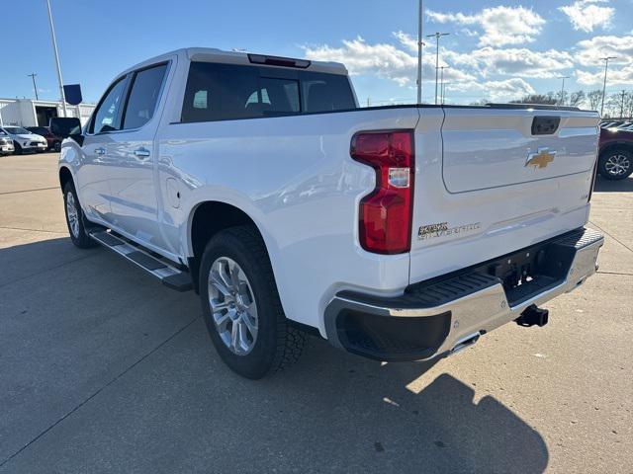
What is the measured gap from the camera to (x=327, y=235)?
2145 mm

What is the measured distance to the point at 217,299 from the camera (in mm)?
3162

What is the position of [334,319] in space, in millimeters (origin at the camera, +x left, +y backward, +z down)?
(-83, -2154, 374)

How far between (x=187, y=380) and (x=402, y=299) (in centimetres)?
170

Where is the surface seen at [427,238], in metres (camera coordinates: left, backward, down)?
(-0.49, -2.08, 0.01)

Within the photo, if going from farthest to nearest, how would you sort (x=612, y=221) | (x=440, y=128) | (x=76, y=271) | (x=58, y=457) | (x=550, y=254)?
(x=612, y=221), (x=76, y=271), (x=550, y=254), (x=58, y=457), (x=440, y=128)

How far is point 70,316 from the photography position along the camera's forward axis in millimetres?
4082

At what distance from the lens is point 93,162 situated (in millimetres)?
4875

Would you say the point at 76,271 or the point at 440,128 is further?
the point at 76,271

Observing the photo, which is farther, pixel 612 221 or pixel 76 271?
pixel 612 221

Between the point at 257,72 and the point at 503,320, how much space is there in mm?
2713

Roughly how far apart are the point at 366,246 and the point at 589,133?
1.93 meters

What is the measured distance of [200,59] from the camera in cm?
357

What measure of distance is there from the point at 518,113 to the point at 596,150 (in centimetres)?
115

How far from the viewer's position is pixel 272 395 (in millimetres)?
2852

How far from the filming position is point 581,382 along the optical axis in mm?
2900

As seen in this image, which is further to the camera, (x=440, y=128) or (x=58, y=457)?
(x=58, y=457)

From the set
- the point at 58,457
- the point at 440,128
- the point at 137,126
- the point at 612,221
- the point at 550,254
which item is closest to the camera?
the point at 440,128

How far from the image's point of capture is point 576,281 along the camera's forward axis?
9.42ft

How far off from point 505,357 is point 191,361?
215 centimetres

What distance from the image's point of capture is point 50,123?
5242 mm

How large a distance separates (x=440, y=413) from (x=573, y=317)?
1854 mm

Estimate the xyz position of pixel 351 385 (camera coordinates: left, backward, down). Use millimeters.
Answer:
(-218, -2951, 924)
